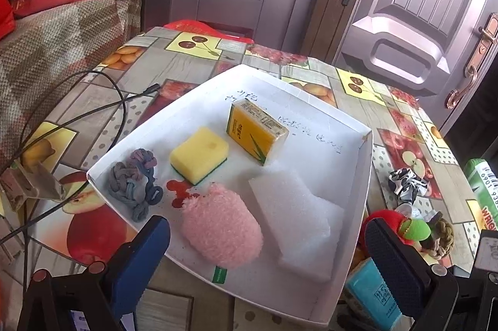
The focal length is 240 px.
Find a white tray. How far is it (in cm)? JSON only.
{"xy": [362, 181], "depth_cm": 28.4}
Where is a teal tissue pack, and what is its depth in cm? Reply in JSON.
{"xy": [372, 295], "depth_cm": 17.9}
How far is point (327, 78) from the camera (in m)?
0.523
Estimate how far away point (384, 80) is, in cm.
84.8
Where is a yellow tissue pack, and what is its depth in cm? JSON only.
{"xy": [257, 130], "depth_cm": 26.6}
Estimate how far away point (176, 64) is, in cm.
40.8
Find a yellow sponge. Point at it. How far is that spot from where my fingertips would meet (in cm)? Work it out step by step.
Where the fingertips would meet: at (267, 216), depth ≈ 13.1 cm
Yellow sponge: at (198, 154), depth ≈ 24.5 cm
Ahead = object depth − fingertip depth = 24.5 − 13.1 = 11.4 cm
Right of the fingertips ≈ -7.3 cm
Down from the fingertips ≈ -3.6 cm
Distance = √(ahead² + right² + down²) = √(11.4² + (-7.3)² + (-3.6)²) = 14.0 cm
